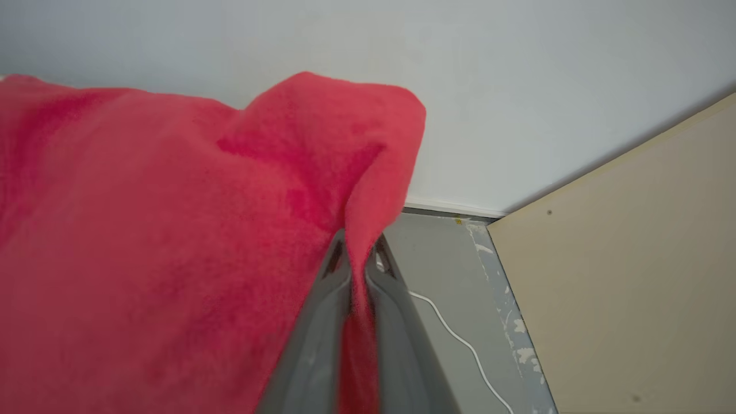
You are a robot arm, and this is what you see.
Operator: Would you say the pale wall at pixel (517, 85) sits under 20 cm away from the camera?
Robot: no
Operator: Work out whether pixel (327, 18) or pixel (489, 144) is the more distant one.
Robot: It would be pixel (489, 144).
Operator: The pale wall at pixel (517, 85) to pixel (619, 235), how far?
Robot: About 41 cm, straight-line.
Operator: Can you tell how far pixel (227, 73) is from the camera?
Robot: Roughly 34 cm.
